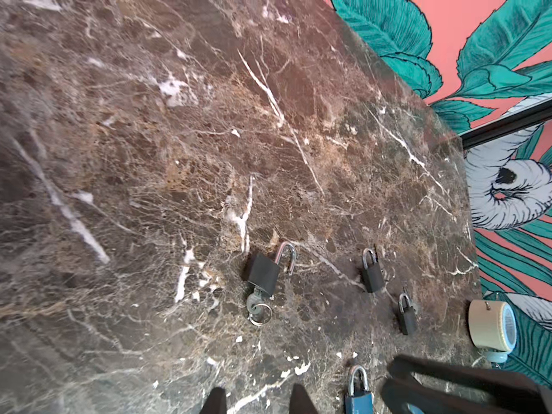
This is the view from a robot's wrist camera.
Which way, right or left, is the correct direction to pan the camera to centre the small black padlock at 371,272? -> right
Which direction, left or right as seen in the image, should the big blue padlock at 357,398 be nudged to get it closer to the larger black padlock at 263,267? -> left
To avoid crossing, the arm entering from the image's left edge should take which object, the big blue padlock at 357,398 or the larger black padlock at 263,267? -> the larger black padlock
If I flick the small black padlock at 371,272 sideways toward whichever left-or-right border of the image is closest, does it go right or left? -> right
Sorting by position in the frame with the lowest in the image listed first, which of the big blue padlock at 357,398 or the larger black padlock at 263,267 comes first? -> the big blue padlock
